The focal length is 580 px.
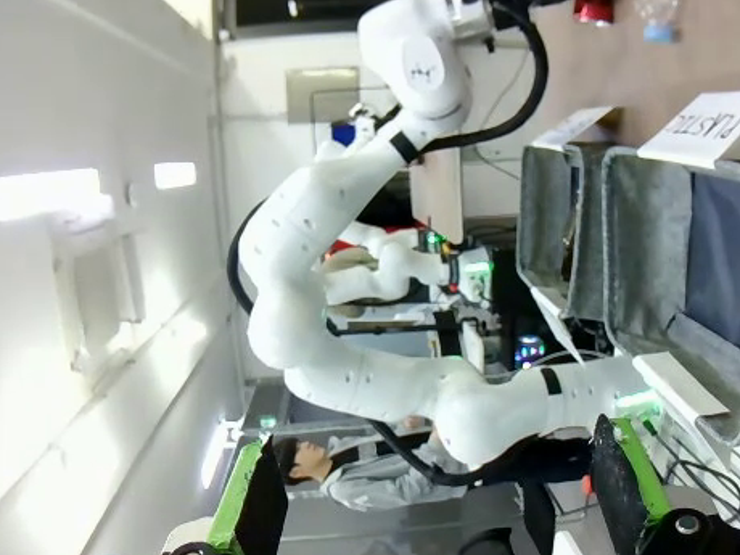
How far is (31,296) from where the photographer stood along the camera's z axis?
86.72 inches

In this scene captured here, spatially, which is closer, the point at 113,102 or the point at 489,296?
the point at 489,296

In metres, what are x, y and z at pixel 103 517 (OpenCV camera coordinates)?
(-1.306, 1.132, 2.469)

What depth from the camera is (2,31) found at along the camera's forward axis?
2.006 meters

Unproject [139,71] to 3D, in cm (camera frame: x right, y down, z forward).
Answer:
(-161.8, -143.7, 370.8)

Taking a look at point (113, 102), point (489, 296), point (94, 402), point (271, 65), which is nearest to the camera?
point (489, 296)

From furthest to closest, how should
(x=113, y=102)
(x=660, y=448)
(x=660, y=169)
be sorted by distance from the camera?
(x=113, y=102), (x=660, y=448), (x=660, y=169)

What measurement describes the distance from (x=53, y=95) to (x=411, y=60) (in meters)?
2.494

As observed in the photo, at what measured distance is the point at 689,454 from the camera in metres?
0.783

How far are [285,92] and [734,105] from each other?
18.970 feet

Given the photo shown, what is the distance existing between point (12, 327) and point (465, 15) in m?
2.102

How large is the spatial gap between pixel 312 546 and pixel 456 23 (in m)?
3.607

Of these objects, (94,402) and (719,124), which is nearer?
(719,124)

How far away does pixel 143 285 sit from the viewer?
11.633ft

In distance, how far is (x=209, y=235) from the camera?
17.170 ft

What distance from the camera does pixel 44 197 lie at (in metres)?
2.385

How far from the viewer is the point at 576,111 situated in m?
0.875

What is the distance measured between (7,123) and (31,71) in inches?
13.58

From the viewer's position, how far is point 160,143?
13.455 feet

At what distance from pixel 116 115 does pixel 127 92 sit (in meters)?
0.290

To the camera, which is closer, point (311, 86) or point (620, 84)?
point (620, 84)

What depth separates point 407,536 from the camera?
359.5 cm

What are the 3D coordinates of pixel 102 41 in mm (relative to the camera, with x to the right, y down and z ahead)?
(-1616, -1421, 3073)
